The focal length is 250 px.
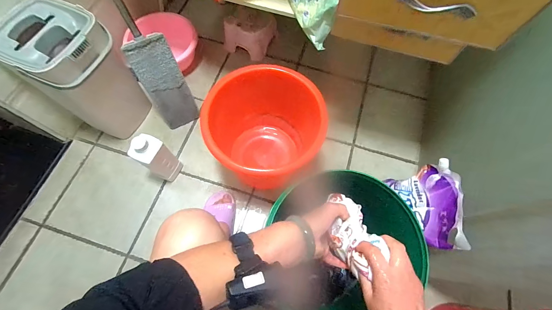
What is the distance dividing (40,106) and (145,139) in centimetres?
40.5

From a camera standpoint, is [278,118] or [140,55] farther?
[278,118]

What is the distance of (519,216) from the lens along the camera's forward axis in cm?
54.0

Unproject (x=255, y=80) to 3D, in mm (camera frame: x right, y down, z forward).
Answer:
(-59, -213, 728)

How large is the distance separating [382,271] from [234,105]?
0.608 meters

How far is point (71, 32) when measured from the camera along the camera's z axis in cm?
65.7

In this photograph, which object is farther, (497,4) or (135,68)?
(135,68)

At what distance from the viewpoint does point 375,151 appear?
3.164ft

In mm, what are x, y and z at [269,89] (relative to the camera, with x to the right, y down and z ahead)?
(-20, -198, 766)

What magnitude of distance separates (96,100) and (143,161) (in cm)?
30.1

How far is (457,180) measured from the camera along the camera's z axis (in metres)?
0.683

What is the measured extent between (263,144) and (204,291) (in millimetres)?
680

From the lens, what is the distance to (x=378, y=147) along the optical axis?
1.004 metres

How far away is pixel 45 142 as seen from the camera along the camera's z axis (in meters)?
1.017

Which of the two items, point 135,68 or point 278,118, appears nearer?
point 135,68

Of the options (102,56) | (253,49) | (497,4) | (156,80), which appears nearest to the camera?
(497,4)

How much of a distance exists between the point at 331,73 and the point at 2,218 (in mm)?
1557

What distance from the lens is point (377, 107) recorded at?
1.034m

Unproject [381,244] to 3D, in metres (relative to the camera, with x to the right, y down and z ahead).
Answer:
(0.156, 0.131, 0.374)

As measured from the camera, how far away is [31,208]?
83.0 centimetres

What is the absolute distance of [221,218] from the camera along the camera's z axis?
2.592 feet

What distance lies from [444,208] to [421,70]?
23.41 inches

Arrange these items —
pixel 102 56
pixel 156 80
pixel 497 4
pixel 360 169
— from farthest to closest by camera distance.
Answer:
pixel 360 169 > pixel 156 80 > pixel 102 56 > pixel 497 4
